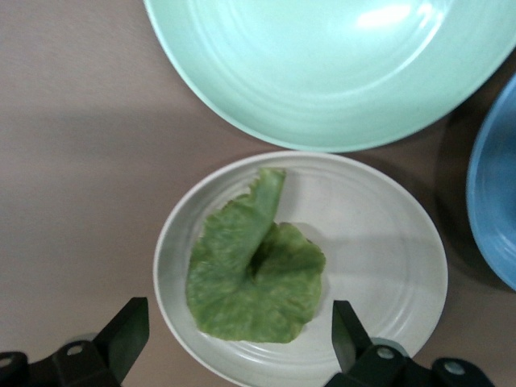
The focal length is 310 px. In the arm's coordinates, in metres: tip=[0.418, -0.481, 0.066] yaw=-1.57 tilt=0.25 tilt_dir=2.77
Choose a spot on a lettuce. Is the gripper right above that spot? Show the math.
Lettuce: at (254, 278)
Spot straight below the gripper: (253, 260)
Gap right in the picture ≈ 0.000 m
Gap up in the picture ≈ -0.017 m
Picture right, in the arm's axes = (cos(yaw), sin(yaw)) = (cos(-1.57), sin(-1.57)) = (0.001, -1.000)
Picture up, in the arm's axes = (-sin(yaw), cos(yaw)) = (1.000, 0.001)
Move = gap right × picture right + gap up × picture up = 0.000 × (0.001, -1.000) + (-0.017) × (1.000, 0.001) = (-0.017, 0.000) m
New position = tip + move = (0.418, -0.481) + (-0.017, 0.000) = (0.401, -0.481) m
Length of the move = √((-0.017)² + 0.000²) = 0.017 m
Lined up (within 0.02 m)? 0.017 < 0.02, so yes
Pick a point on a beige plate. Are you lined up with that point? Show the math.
Beige plate: at (387, 258)
Spot straight below the gripper: (253, 260)
Gap right in the picture ≈ 0.093 m
Gap up in the picture ≈ 0.000 m
Picture right, in the arm's axes = (cos(yaw), sin(yaw)) = (cos(-1.57), sin(-1.57)) = (0.001, -1.000)
Picture up, in the arm's axes = (-sin(yaw), cos(yaw)) = (1.000, 0.001)
Move = gap right × picture right + gap up × picture up = 0.093 × (0.001, -1.000) + 0.000 × (1.000, 0.001) = (0.000, -0.093) m
New position = tip + move = (0.418, -0.481) + (0.000, -0.093) = (0.418, -0.574) m
Length of the move = √(0.000² + (-0.093)²) = 0.093 m
Lined up (within 0.02 m)? 0.093 ≥ 0.02, so no
